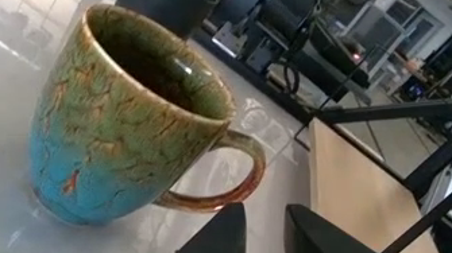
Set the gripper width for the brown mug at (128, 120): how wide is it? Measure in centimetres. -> 11.7 cm.
